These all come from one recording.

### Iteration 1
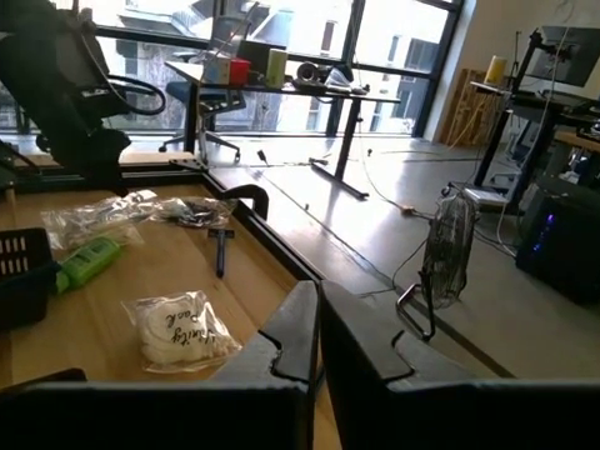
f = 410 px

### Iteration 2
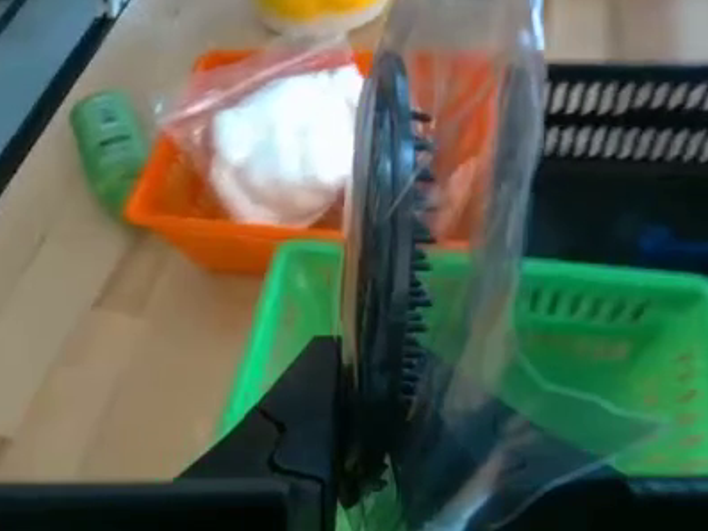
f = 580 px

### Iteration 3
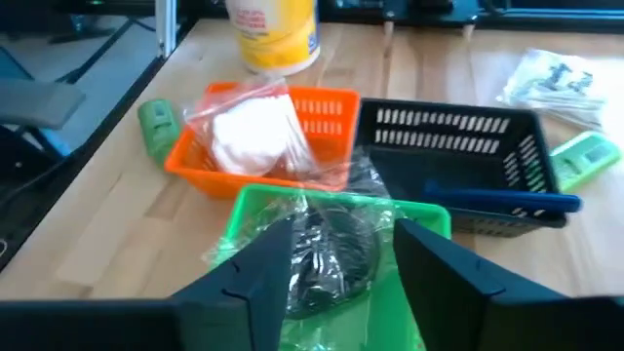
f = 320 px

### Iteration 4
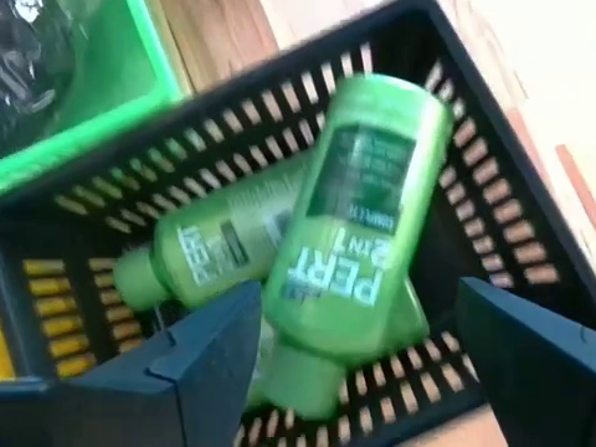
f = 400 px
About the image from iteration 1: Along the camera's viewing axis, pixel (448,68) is 5.0 metres out.
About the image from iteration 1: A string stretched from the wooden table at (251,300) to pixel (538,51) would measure 3.5 metres.
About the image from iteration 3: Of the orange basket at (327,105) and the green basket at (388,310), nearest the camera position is the green basket.
